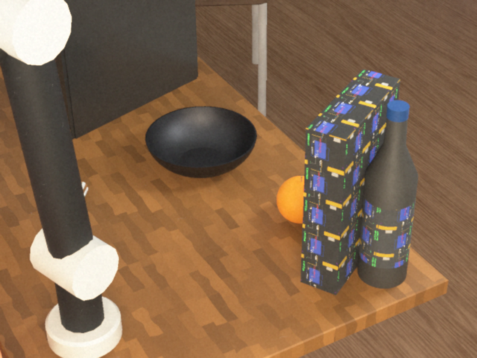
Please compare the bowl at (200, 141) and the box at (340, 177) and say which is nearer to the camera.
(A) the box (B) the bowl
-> A
